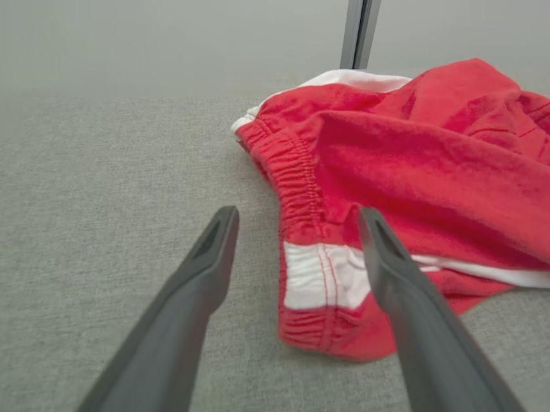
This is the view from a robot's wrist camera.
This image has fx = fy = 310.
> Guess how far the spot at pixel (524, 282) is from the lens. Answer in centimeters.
Roughly 14.1 cm.
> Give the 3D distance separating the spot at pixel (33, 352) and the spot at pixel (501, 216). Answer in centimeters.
I get 21.0 cm.
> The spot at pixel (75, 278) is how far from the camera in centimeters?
About 16.1 cm from the camera.
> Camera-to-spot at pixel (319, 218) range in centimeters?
Maybe 12.7 cm.
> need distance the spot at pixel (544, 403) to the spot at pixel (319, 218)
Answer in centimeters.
My estimate is 12.1 cm.
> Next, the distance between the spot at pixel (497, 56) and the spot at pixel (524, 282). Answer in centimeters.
It comes to 77.0 cm.
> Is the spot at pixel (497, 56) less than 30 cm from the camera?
no
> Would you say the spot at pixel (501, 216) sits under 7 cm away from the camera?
no
